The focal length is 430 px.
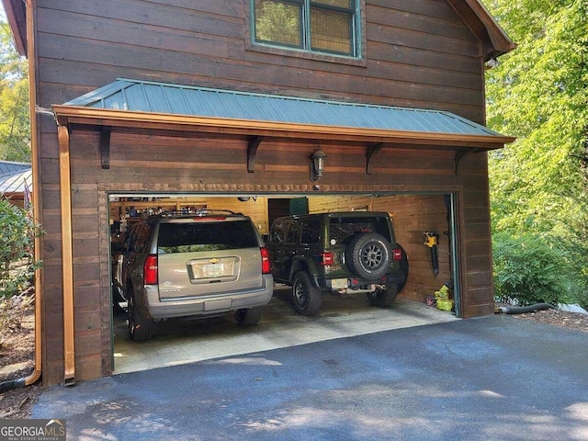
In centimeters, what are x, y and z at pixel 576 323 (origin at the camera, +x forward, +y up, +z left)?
(637, -154, -422)

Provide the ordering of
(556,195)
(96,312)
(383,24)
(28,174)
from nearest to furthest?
(96,312)
(383,24)
(556,195)
(28,174)

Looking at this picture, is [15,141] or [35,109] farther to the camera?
[15,141]

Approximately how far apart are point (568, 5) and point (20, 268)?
11904mm

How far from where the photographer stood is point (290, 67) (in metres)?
6.15

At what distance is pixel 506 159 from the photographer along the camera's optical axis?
1338cm

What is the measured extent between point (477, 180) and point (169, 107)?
16.7 ft

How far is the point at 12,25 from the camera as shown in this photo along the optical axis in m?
5.68

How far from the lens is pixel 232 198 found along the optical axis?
41.0 feet

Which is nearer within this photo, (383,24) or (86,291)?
(86,291)

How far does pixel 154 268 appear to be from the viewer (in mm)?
5430

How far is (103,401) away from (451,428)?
3.12 m

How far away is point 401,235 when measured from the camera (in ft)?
28.6

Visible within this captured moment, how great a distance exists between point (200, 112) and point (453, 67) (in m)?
4.71

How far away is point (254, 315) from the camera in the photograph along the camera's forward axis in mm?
6645

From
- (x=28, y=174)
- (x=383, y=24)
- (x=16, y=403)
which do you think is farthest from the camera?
(x=28, y=174)

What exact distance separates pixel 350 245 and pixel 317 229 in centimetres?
78

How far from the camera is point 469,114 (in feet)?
24.3

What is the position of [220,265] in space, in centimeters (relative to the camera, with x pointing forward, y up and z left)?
(577, -60, 99)

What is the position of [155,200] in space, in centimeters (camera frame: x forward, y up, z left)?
(1120, 52, 363)

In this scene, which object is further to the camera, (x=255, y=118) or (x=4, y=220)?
(x=255, y=118)

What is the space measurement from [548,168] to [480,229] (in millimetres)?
4464

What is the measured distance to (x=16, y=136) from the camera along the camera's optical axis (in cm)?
2338
